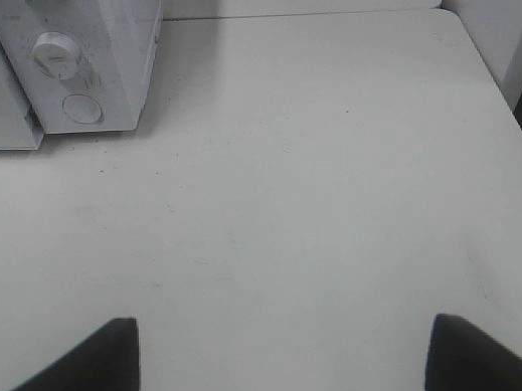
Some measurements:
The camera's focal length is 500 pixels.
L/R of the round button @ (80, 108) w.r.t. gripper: left
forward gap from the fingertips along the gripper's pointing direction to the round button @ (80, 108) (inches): 15.7
